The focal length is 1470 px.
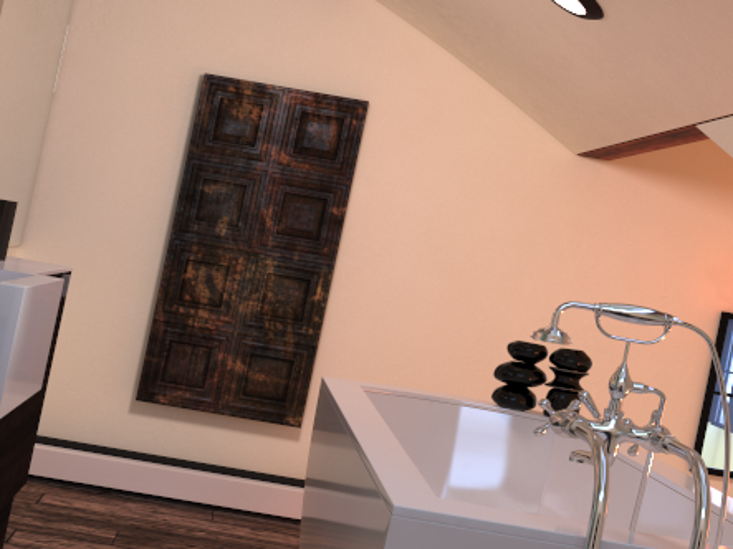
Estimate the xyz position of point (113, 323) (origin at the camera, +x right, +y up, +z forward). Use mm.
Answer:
(-979, -189, 5627)

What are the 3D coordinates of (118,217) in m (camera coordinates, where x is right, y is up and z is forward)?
(-0.96, 0.22, 5.62)

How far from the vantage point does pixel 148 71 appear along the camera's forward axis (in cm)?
562

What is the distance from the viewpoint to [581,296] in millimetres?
5776

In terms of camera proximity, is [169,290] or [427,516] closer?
[427,516]

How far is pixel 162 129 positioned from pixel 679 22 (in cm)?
256

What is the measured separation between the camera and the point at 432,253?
5.72 meters

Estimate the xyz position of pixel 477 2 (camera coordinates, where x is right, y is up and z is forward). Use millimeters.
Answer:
(356, 879, 4734)

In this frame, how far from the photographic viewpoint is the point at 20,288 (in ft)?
9.29

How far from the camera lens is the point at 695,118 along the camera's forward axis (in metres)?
4.19

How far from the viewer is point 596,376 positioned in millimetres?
5790

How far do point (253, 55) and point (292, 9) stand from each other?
23cm

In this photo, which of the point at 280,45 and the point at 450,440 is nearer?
the point at 450,440

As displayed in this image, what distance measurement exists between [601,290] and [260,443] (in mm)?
1454

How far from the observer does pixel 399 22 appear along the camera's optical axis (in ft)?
18.7

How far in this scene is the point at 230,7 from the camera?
5651mm

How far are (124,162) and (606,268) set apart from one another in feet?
6.29

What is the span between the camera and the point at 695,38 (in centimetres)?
361

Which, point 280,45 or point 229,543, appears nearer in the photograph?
point 229,543

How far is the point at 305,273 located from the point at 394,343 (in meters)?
0.45

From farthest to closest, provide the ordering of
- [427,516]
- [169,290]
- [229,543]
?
[169,290] > [229,543] > [427,516]

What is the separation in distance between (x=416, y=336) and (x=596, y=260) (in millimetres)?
763

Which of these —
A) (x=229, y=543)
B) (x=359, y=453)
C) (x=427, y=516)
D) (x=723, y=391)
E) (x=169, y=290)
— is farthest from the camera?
(x=169, y=290)
